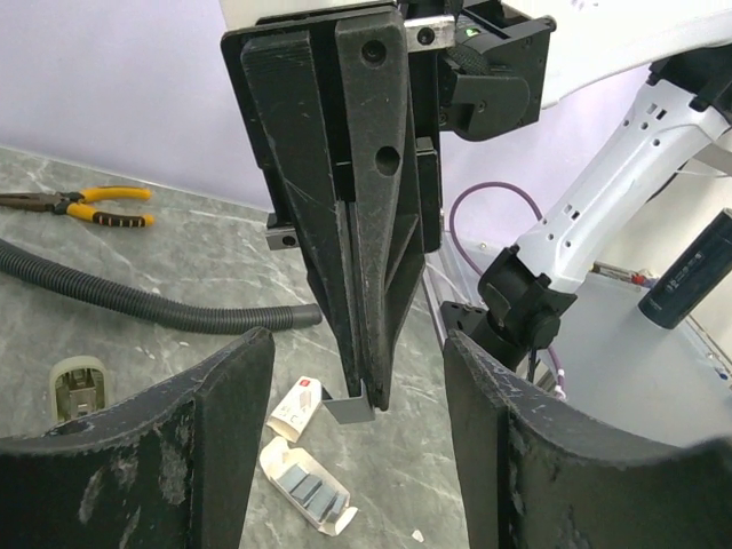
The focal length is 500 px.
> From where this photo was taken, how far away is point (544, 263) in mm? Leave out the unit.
465
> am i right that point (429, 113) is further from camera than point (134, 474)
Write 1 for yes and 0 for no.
1
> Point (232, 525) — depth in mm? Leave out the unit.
101
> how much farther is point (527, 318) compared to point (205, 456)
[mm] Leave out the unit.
399
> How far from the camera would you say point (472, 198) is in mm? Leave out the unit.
782
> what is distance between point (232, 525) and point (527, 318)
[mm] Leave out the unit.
424
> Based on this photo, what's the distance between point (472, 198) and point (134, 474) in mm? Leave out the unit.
762
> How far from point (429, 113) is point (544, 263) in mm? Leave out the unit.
312
